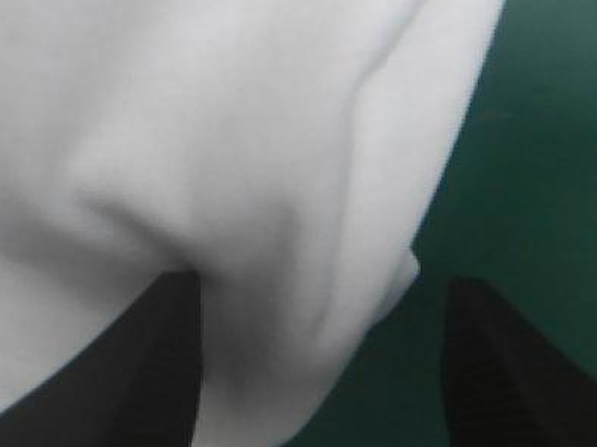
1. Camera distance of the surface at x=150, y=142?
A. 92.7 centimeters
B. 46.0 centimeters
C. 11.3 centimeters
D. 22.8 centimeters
C.
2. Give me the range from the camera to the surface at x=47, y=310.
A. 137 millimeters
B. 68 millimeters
A.
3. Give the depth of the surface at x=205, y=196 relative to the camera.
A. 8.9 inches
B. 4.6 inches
B.
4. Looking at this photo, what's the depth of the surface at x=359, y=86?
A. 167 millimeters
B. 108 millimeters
B.
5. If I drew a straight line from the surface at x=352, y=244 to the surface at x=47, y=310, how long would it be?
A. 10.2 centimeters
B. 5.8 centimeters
B.
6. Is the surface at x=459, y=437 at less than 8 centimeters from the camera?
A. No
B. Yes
A.
